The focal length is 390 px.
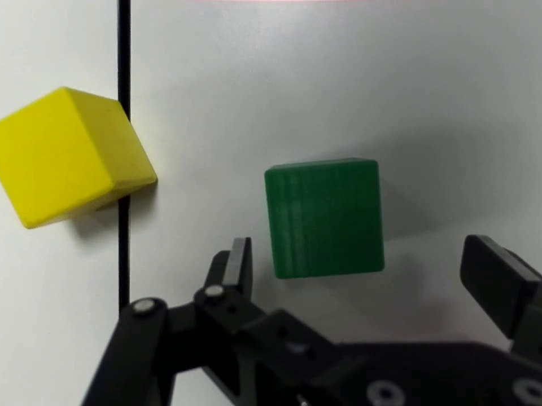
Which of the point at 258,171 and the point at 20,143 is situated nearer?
the point at 20,143

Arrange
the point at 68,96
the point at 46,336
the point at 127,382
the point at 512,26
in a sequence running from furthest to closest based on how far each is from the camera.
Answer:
the point at 46,336 → the point at 512,26 → the point at 68,96 → the point at 127,382

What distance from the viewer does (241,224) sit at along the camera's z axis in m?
0.22

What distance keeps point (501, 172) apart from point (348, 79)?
97 mm

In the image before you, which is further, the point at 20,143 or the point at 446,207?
the point at 446,207

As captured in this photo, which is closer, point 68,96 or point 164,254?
point 68,96

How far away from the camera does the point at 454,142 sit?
0.21 meters

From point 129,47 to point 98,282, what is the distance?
0.14m

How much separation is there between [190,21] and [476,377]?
0.20 meters

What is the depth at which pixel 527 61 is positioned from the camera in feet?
0.65

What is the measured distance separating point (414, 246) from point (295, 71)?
118 millimetres

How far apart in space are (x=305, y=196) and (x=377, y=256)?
4.1 cm

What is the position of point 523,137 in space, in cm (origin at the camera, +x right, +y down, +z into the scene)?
(13.6, -3.5, 20.4)

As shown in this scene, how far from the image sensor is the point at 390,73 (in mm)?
205

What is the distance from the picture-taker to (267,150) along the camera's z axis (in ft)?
0.70

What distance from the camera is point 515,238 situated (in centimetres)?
21.2

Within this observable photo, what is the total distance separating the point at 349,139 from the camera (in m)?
0.21

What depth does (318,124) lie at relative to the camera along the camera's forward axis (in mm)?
211

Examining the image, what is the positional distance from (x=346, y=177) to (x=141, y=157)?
4.49 inches

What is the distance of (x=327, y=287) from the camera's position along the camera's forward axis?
22.3cm

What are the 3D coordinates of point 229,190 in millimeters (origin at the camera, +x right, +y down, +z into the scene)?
(-23, -7, 219)

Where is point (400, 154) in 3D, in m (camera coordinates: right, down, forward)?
(0.071, -0.026, 0.210)

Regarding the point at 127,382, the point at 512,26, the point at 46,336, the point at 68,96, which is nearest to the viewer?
the point at 127,382
